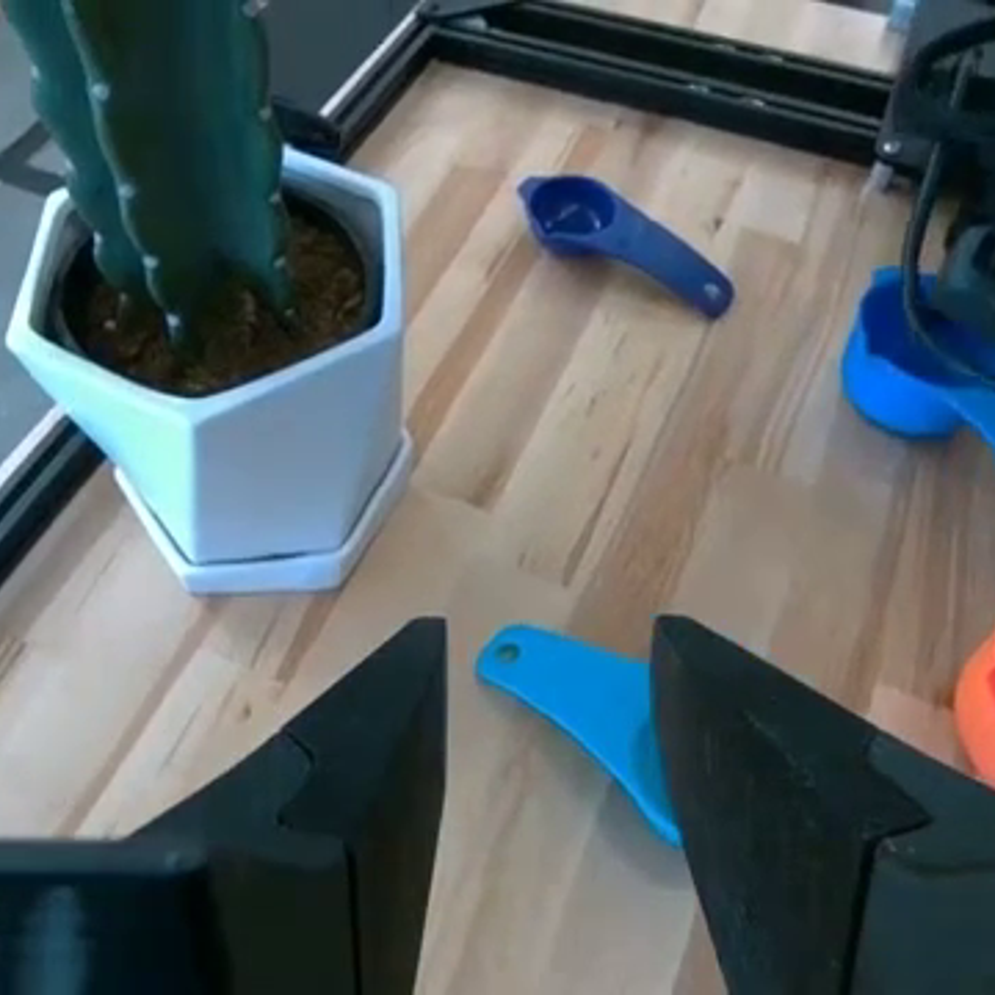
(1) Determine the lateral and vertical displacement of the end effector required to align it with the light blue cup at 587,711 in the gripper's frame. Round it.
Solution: right 3 centimeters / down 13 centimeters
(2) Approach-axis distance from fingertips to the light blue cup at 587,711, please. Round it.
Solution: 20 centimeters
